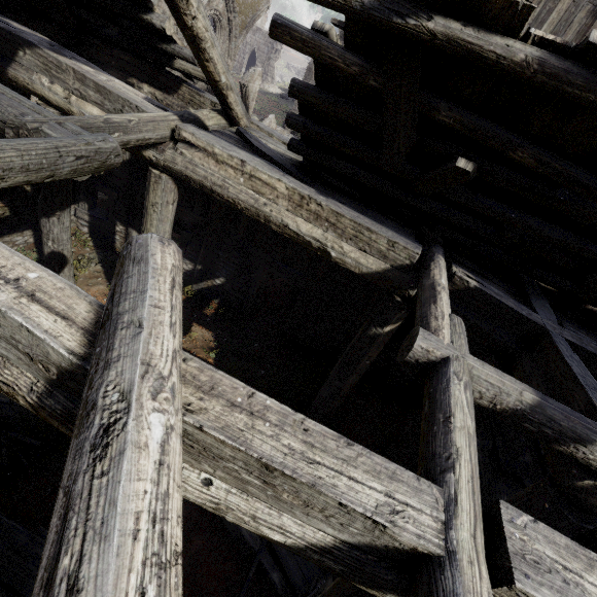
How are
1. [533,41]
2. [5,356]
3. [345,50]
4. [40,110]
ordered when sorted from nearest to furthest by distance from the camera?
1. [5,356]
2. [533,41]
3. [345,50]
4. [40,110]

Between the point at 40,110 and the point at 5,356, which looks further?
the point at 40,110

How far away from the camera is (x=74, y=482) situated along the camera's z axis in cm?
119

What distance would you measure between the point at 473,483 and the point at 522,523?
38 centimetres

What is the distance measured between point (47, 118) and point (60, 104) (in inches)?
107

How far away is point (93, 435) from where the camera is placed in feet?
4.23

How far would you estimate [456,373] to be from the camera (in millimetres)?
2962

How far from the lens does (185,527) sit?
5.39 m

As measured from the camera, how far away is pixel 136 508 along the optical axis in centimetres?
111

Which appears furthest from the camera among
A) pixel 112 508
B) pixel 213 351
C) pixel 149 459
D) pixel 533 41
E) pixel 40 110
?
pixel 213 351

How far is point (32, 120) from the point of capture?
3590mm

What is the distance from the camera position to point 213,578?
197 inches

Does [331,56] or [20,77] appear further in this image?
[20,77]

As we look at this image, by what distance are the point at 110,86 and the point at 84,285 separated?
5814mm

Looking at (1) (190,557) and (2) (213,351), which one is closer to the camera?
(1) (190,557)

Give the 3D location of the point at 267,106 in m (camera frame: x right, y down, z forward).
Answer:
(-3.44, -21.68, 37.69)

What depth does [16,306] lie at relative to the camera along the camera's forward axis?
195cm

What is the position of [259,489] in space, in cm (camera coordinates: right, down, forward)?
(-22, 113, 194)

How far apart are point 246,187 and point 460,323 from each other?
3809mm

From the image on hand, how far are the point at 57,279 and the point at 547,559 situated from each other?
3.52 metres

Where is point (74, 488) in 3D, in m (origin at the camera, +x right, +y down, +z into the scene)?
(-0.78, 0.67, 1.17)

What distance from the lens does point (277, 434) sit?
6.34 feet

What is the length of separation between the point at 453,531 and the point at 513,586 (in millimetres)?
404
